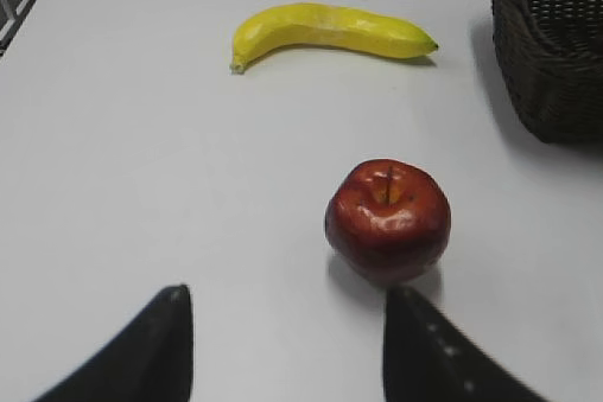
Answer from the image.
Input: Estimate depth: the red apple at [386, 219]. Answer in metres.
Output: 0.320 metres.
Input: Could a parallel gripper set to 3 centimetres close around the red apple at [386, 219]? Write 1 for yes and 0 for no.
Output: 0
